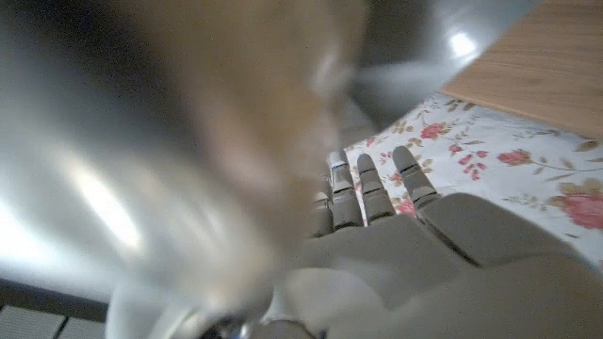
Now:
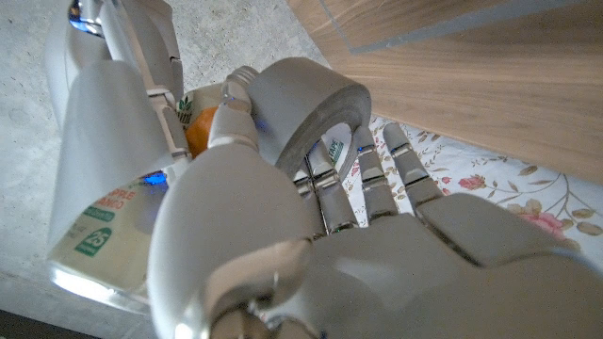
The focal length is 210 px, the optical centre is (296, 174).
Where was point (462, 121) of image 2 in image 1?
[515, 88]
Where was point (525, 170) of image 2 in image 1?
[582, 146]
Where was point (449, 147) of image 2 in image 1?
[486, 118]
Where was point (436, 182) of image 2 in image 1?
[470, 156]
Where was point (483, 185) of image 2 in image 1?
[528, 160]
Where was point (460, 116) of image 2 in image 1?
[515, 81]
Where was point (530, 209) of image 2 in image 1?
[589, 189]
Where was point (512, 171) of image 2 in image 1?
[565, 147]
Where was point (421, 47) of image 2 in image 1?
out of view
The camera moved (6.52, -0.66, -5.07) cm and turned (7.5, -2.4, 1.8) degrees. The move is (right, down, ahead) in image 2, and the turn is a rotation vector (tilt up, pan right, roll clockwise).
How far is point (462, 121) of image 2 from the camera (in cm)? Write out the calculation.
Match in image 1: (515, 88)
Lens distortion: small, but non-square pixels can throw off triangulation
Depth ≈ 42.0 cm
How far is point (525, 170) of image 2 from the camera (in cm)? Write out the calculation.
Match in image 1: (582, 146)
Lens distortion: small
With the camera's turn undone = (582, 146) rotated by (-7.5, 2.4, -1.8) degrees = (604, 163)
Parallax in x = 604 - 525 = 79 px
Pixels from centre = 604 - 296 = 308 px
Depth = (focal length * move right - pixels from centre * move ahead) / parallax = (210 * 6.52 - 308 * (-5.07)) / 79 = (1369.2 - (-1561.56)) / 79 = 2930.76 / 79 = 37.1 cm
